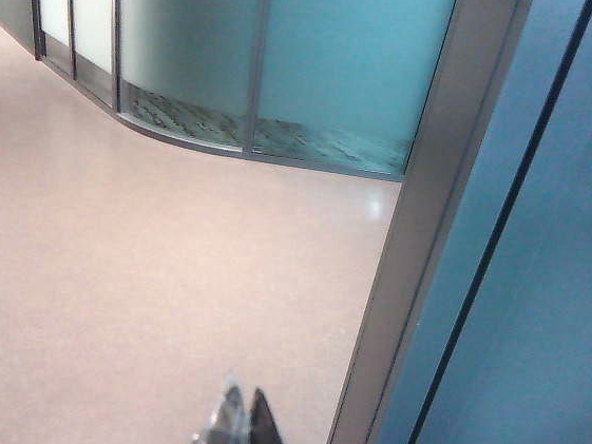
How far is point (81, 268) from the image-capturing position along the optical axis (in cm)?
142.6

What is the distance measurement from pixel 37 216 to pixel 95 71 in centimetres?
131.3

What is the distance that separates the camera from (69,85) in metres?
2.848

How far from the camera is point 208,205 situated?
190.3cm

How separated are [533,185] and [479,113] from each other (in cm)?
4.3

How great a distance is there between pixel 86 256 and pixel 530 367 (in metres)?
1.434

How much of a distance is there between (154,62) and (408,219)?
2257 mm

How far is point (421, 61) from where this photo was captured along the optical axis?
225.0cm

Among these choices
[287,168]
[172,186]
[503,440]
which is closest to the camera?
[503,440]

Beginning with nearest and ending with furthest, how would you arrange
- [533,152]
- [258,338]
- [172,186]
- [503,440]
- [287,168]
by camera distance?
[533,152], [503,440], [258,338], [172,186], [287,168]

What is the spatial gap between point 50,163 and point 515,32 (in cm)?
207.7

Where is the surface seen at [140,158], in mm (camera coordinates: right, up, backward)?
(-701, 286, -2154)

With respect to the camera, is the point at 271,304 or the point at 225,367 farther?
the point at 271,304

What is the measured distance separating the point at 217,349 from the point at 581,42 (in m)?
1.174

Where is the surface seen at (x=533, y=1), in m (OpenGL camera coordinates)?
(0.095, 0.089, -0.193)

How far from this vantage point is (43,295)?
1300mm

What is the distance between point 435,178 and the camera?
26.7cm

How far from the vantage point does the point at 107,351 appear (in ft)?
3.864

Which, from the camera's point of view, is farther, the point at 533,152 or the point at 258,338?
the point at 258,338

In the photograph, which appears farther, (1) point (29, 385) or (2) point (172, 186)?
(2) point (172, 186)

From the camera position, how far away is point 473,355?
27.8cm

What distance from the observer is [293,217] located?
1.936m

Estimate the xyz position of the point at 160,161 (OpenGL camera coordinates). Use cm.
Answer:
(-61.5, 27.4, -217.0)
